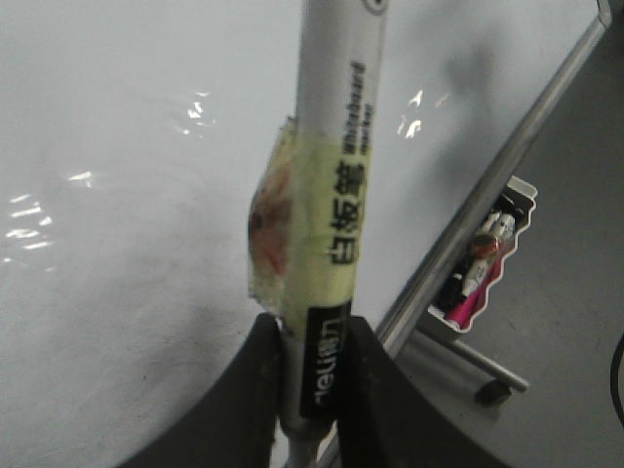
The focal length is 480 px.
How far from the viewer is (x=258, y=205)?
9.9cm

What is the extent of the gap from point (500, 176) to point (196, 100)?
0.23 meters

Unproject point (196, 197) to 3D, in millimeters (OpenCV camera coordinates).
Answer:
(-42, -6, 174)

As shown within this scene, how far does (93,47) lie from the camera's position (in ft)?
0.51

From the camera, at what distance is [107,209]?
154mm

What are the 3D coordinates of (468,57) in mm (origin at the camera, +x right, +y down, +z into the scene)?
(101, -102, 313)

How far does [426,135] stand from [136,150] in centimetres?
17.1

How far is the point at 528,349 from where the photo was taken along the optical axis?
46.03 inches

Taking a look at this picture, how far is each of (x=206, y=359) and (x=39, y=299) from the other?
5.8 centimetres

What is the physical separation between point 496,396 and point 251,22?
107.4cm

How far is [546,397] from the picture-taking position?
43.79 inches

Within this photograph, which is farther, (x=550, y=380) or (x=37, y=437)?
(x=550, y=380)

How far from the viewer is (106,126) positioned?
155mm

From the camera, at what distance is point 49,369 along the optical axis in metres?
0.14

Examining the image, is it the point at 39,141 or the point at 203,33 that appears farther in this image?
the point at 203,33

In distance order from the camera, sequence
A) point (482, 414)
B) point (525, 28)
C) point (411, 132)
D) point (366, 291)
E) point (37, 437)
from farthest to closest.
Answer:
1. point (482, 414)
2. point (525, 28)
3. point (411, 132)
4. point (366, 291)
5. point (37, 437)

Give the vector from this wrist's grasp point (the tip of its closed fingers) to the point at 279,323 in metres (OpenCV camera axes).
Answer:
(-0.007, -0.009, -0.012)

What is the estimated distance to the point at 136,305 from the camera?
15.9 cm

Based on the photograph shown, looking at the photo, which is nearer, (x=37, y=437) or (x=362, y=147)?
(x=362, y=147)

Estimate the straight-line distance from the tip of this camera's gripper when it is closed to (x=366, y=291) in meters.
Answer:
0.12

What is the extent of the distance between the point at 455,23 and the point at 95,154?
240 millimetres

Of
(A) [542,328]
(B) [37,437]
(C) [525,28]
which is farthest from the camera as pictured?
(A) [542,328]

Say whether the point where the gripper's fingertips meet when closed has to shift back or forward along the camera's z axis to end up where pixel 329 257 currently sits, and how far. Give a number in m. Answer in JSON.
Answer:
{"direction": "back", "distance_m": 0.034}

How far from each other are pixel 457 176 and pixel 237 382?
0.806ft

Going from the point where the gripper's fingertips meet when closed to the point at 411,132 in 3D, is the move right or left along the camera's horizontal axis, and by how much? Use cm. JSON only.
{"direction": "right", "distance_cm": 5.5}

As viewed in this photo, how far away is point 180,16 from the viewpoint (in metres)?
0.17

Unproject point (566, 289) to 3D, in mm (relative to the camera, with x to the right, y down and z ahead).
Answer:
(675, 198, 1288)
